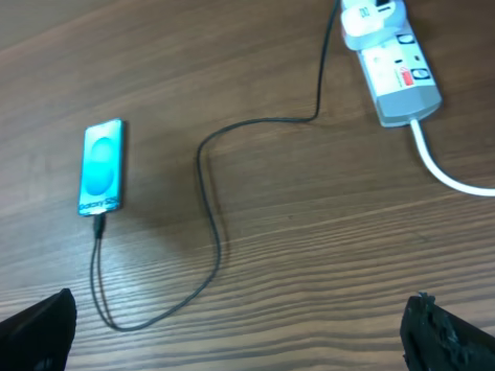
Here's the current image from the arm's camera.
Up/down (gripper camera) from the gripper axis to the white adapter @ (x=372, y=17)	up
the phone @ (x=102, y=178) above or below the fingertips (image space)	above
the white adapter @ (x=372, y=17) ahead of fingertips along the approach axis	36.8 cm
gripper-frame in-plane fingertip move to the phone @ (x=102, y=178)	20.1 cm to the left and 12.0 cm down
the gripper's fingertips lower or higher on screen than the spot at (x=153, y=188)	lower
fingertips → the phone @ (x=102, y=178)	44.4 cm
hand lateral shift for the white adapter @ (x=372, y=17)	15.2 cm to the right
